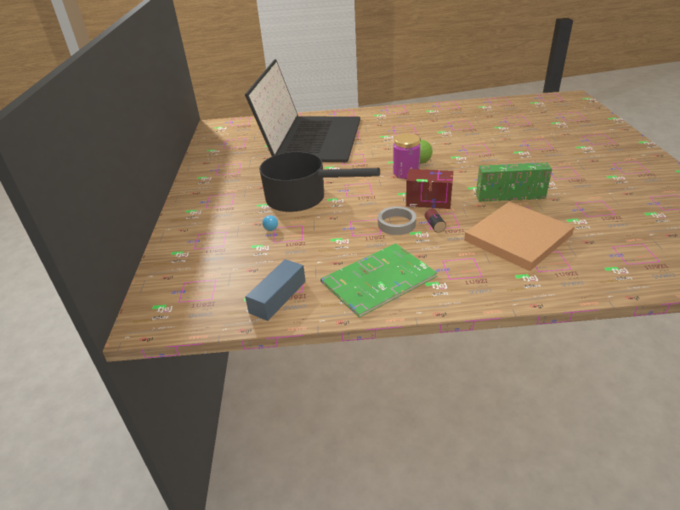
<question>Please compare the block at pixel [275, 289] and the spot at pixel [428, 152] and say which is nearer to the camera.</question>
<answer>the block at pixel [275, 289]</answer>
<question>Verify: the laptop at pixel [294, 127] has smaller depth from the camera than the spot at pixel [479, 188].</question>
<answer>nope</answer>
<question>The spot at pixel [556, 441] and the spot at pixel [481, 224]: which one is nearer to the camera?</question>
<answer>the spot at pixel [481, 224]</answer>
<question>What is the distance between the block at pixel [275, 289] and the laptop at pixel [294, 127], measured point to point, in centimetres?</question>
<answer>91 cm</answer>
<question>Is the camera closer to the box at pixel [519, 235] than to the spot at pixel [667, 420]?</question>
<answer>yep</answer>
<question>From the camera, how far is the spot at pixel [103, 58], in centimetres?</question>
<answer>110 cm</answer>
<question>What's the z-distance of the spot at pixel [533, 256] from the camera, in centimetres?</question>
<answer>110 cm</answer>
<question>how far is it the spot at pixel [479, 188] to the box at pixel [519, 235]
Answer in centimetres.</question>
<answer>21 cm</answer>
